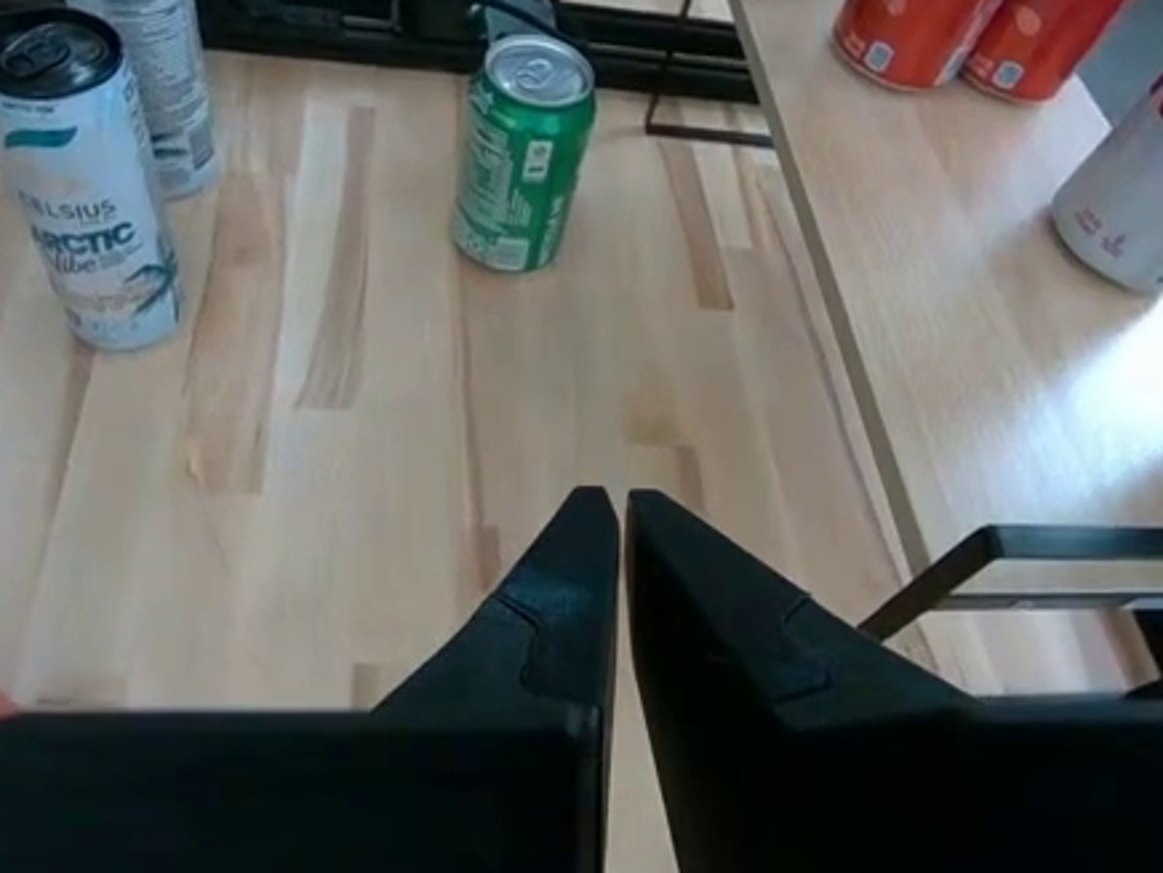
If the green can at 534,86 were moved slightly leftward in the frame, would it get farther from the silver can at 54,86 in the image?
A. yes B. no
Answer:
B. no
If a box is put right beside the silver can at 54,86 on its right-hand side in the picture, is it horizontally closer to the green can at 534,86 than the silver can at 54,86 is?
A. no B. yes
Answer:
B. yes
